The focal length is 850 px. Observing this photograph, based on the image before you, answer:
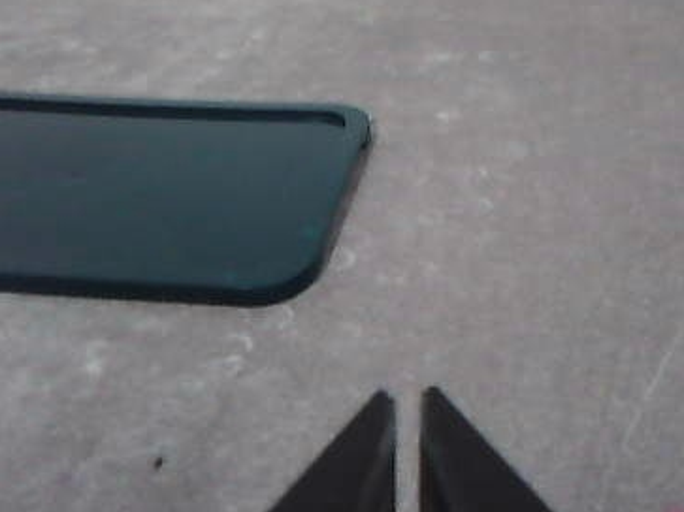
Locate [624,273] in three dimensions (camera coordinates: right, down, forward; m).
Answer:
(0.113, 0.007, 0.333)

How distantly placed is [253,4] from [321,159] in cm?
24.6

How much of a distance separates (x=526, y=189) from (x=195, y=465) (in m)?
0.200

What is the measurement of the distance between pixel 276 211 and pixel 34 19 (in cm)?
33.5

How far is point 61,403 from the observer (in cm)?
30.1

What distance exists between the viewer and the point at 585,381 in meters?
0.288

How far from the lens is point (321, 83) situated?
0.499 metres

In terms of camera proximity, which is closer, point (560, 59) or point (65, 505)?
point (65, 505)

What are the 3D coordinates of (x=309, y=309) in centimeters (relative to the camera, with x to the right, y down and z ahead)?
(-1.2, 2.1, 33.1)

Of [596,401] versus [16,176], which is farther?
[16,176]

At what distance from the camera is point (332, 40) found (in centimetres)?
55.3

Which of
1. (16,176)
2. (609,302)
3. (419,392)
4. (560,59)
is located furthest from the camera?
(560,59)

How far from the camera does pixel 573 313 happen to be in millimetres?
316

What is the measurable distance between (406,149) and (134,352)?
0.177 metres

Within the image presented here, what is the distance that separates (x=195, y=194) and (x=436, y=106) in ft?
0.486

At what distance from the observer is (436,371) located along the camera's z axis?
0.978 ft

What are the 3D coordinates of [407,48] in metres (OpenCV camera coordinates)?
(0.042, -0.133, 0.533)

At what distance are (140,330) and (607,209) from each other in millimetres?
204

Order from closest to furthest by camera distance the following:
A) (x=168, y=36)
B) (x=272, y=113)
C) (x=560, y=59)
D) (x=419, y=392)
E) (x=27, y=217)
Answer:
1. (x=419, y=392)
2. (x=27, y=217)
3. (x=272, y=113)
4. (x=560, y=59)
5. (x=168, y=36)

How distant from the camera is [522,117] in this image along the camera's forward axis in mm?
448

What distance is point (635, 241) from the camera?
0.350m

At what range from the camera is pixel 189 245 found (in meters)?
0.364

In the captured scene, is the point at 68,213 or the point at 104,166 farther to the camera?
the point at 104,166
